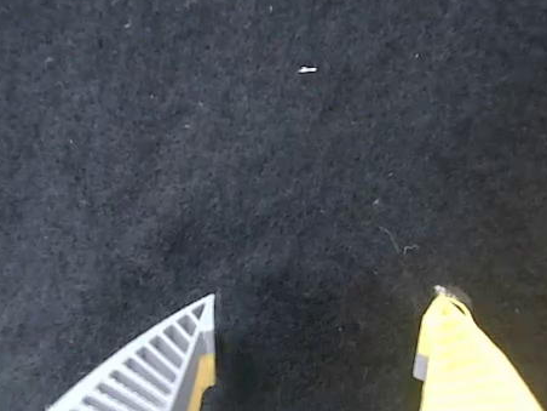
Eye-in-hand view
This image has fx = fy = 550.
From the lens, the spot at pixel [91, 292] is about 13.1 cm away.
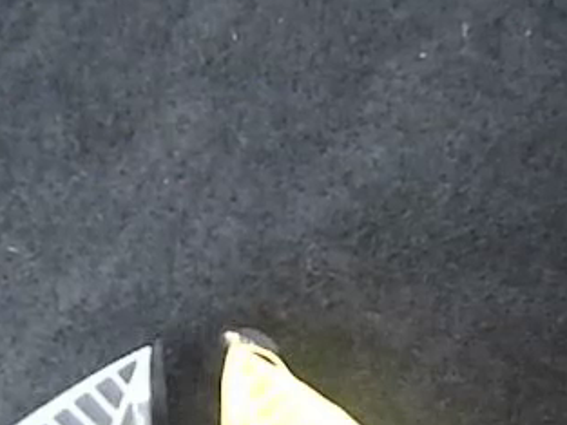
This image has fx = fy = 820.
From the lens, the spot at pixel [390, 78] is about 12.7 cm away.
